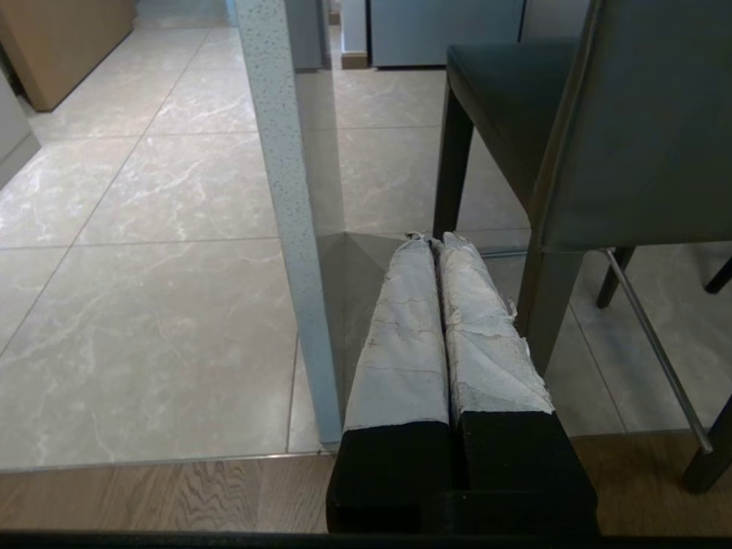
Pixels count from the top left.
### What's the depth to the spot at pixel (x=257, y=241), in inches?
51.7 in

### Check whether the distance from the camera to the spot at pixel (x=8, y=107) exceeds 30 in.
Yes

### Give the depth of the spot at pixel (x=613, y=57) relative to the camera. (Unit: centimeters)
31.8 cm

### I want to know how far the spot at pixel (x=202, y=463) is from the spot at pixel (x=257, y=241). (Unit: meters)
0.608 m

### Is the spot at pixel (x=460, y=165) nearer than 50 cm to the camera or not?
No

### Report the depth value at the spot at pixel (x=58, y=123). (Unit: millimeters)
1827 mm

